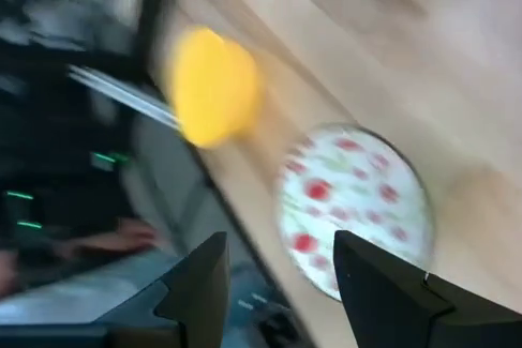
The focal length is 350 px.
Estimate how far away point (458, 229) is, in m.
0.228
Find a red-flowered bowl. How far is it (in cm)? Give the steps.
Position in the image: (351, 188)
Edges: (281, 231), (418, 179)
Span in pixels = sqrt((418 - 281)**2 + (231 - 179)**2) = 147 px
True span ~ 10.8 cm
Distance from the camera = focal length * true span / span in pixels = 350 * 10.8 / 147 = 25.7 cm
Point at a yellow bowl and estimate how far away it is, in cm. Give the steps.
Position in the image: (215, 81)
Edges: (215, 33), (215, 145)
Span in pixels = 145 - 33 = 112 px
True span ~ 10.8 cm
Distance from the camera = focal length * true span / span in pixels = 350 * 10.8 / 112 = 33.8 cm
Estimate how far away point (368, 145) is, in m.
0.247
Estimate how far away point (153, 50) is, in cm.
52.7
